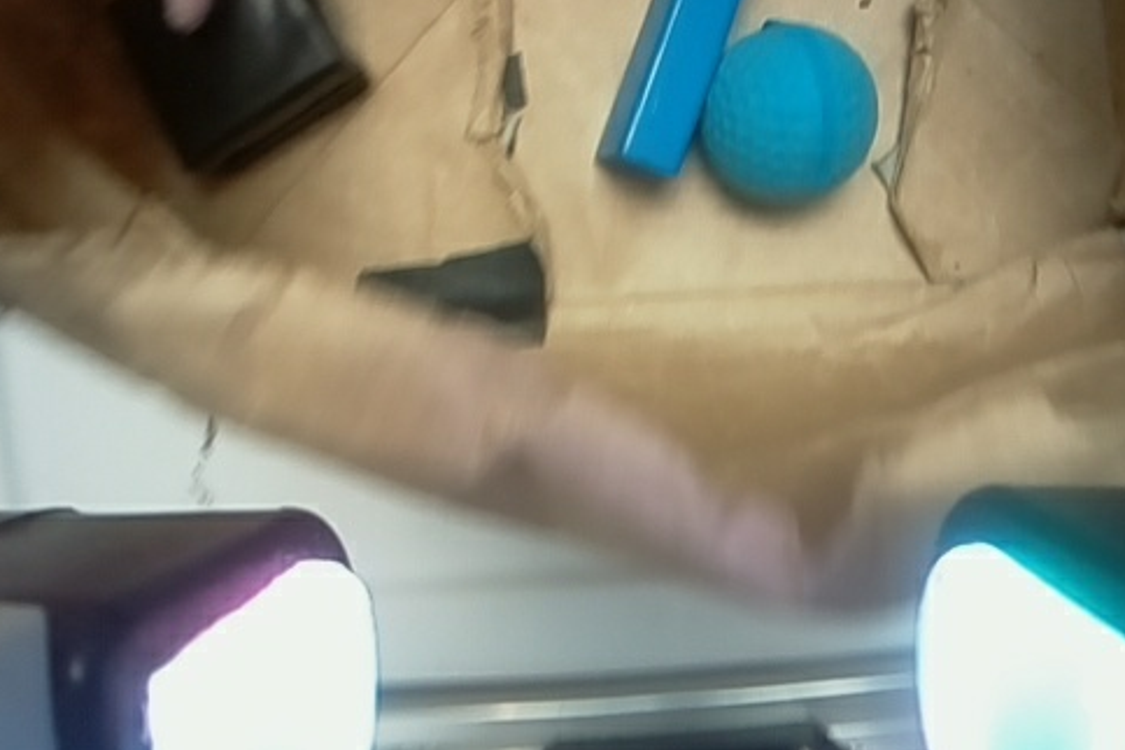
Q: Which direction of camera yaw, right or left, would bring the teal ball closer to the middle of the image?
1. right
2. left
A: 1.
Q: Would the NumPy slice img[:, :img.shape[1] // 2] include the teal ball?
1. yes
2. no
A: 2.
